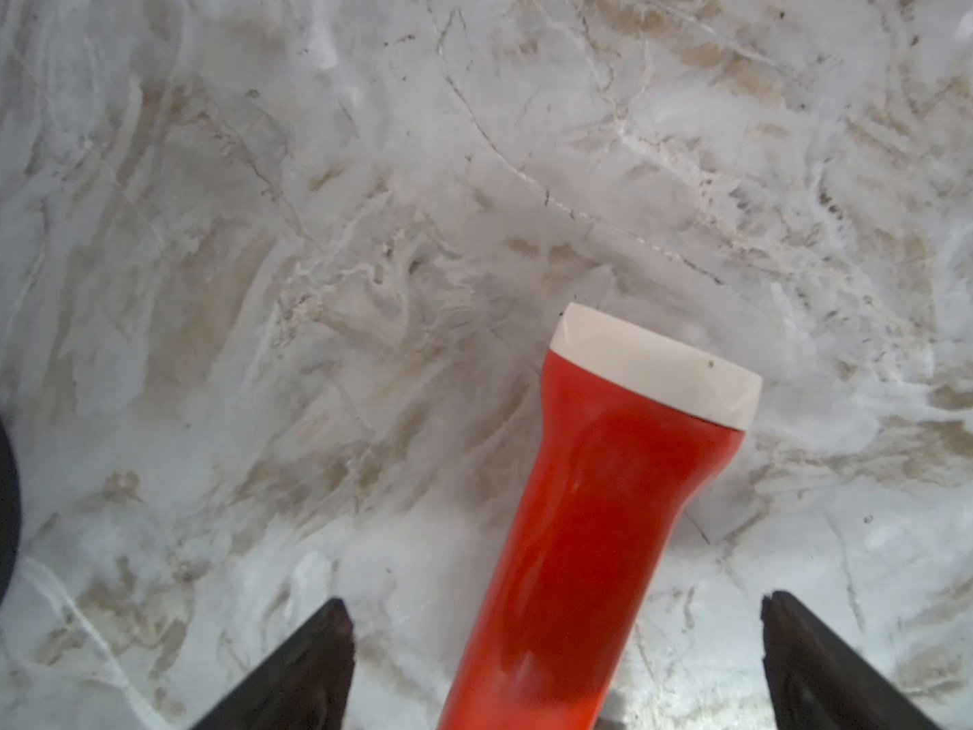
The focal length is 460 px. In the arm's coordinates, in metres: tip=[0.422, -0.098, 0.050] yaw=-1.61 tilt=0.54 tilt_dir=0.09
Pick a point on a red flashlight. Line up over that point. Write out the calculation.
Red flashlight: at (587, 536)
Where the gripper would land: (557, 611)
Offset right in the image ~ 0.007 m
Offset up in the image ~ 0.015 m
Image right, in the arm's axes = (cos(yaw), sin(yaw)) = (cos(-1.61), sin(-1.61)) = (-0.039, -0.999)
Image up, in the arm's axes = (-sin(yaw), cos(yaw)) = (0.999, -0.039)
Move = offset right * image right + offset up * image up = 0.007 * (-0.039, -0.999) + 0.015 * (0.999, -0.039) = (0.015, -0.008) m
Target = tip + move = (0.422, -0.098) + (0.015, -0.008) = (0.437, -0.106) m
Distance to move = sqrt(0.015**2 + (-0.008)**2) = 0.017 m
Already lined up (within 0.02 m)? 0.017 < 0.02, so yes
